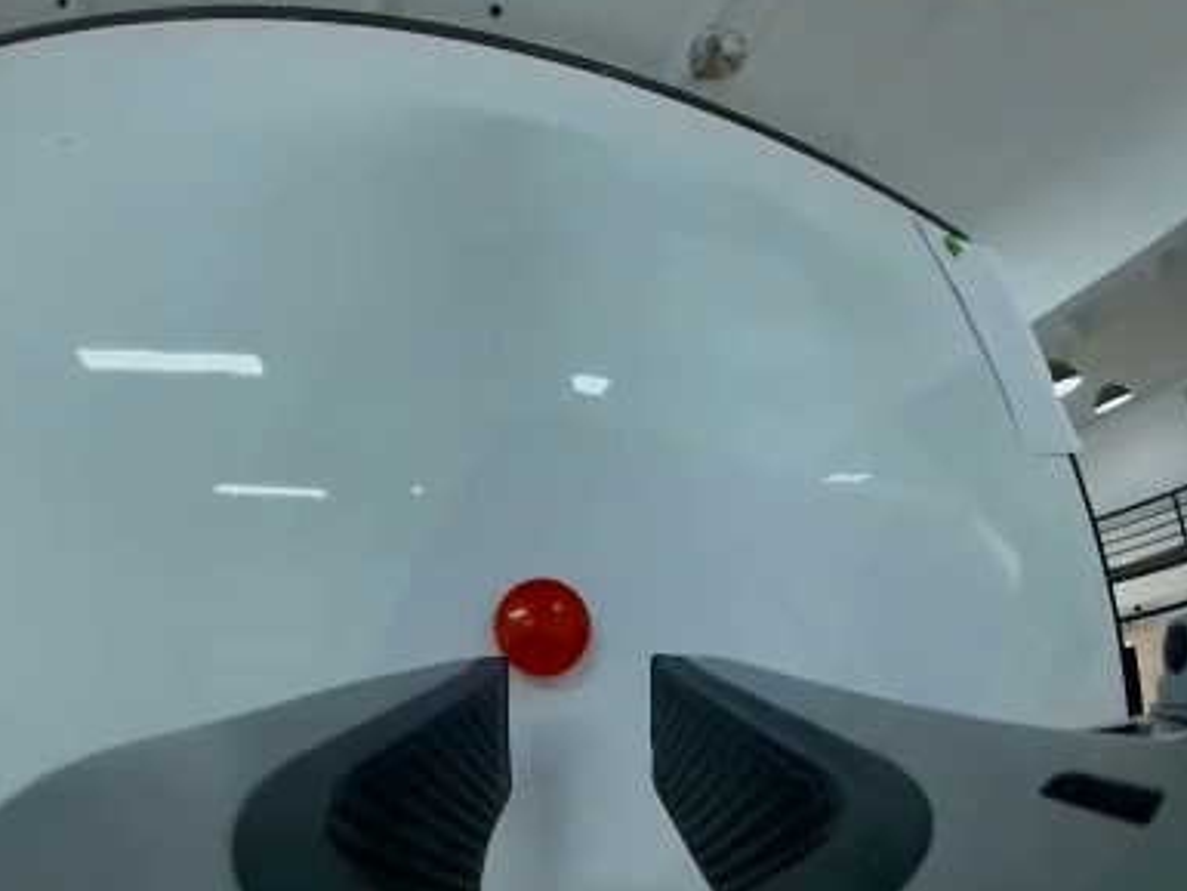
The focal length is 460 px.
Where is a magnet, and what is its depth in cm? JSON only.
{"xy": [541, 624], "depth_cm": 13.6}
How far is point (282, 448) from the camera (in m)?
0.134
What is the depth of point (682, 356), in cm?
21.6
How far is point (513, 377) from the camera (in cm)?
17.7
